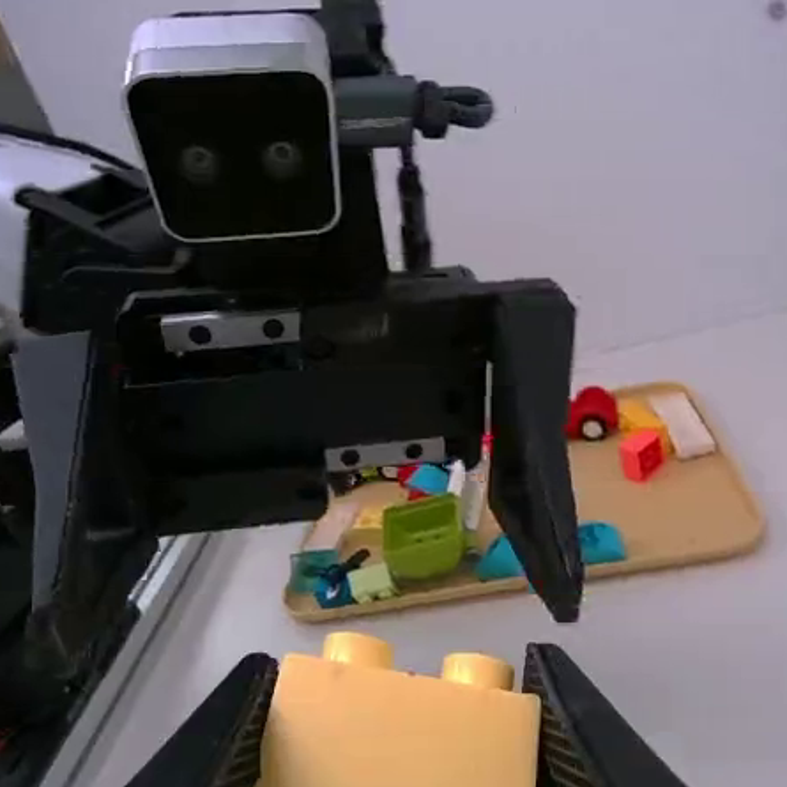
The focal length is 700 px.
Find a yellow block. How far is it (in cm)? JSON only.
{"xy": [384, 759], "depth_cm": 7.8}
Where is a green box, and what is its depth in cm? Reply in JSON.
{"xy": [423, 534], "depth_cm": 58.5}
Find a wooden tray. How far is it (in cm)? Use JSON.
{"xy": [694, 513], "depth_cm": 53.7}
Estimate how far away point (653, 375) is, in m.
0.752
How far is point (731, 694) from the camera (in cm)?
39.7
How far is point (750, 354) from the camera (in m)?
0.731
